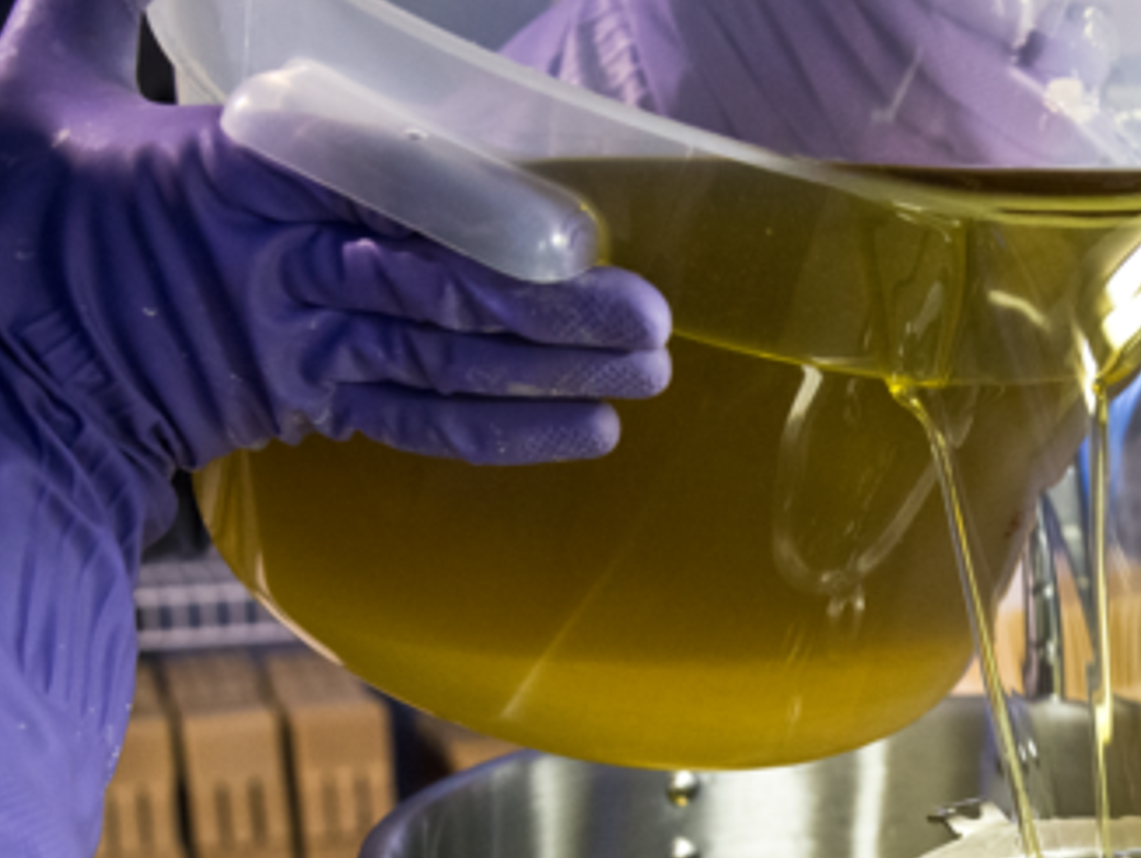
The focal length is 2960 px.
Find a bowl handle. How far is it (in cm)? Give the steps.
Pixel: (414, 173)
Opposite edges: (232, 92), (600, 257)
Apparent size = sqrt((600 - 232)**2 + (257 - 92)**2) = 403 px
Real size ~ 9.4 cm
Depth = focal length * real size / apparent size = 2960 * 9.4 / 403 = 69.0 cm
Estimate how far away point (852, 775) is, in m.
1.049
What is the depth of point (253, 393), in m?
0.757
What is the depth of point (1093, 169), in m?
0.708
